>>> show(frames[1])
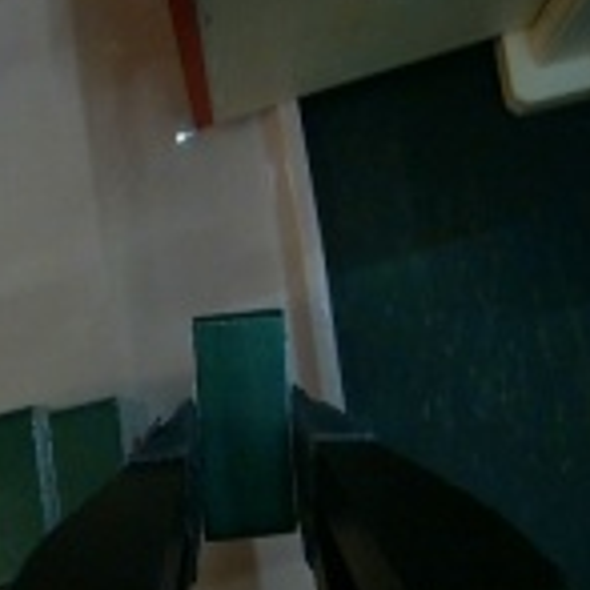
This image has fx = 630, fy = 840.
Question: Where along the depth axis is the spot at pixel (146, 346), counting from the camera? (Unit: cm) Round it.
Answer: 20 cm

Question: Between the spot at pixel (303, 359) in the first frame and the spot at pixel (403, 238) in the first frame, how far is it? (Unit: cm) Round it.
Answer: 4 cm

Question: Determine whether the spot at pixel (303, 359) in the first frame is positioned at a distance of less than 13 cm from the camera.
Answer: No

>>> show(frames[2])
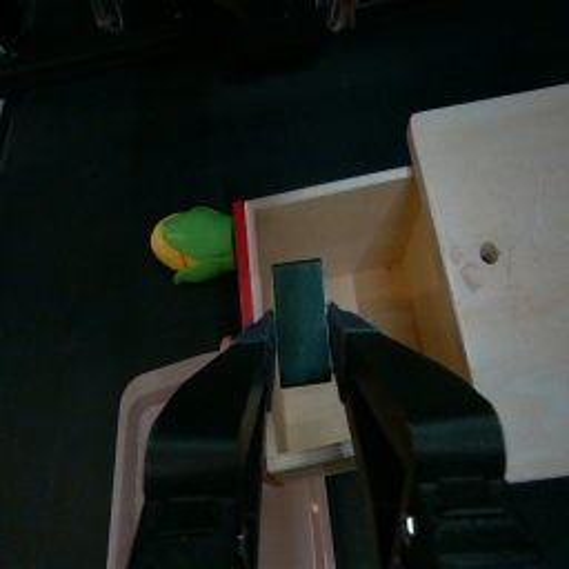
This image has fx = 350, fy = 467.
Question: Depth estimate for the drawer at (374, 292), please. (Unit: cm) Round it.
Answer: 25 cm

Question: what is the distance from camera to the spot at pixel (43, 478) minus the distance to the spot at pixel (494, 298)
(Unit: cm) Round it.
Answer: 10 cm

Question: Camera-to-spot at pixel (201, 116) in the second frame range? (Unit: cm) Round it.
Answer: 35 cm

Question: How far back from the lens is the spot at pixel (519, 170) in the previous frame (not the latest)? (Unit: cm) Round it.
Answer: 21 cm

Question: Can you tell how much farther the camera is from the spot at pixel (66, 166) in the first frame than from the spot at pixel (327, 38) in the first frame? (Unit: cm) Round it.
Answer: 3 cm

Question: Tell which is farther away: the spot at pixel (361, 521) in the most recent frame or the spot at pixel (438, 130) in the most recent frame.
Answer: The spot at pixel (361, 521) in the most recent frame

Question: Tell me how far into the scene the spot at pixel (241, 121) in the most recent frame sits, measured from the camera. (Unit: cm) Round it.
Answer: 34 cm

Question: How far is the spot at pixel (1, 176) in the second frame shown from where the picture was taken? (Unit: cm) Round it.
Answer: 35 cm

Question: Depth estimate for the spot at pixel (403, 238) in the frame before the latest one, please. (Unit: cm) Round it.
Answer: 21 cm

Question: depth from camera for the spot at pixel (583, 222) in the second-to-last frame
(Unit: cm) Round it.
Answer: 21 cm

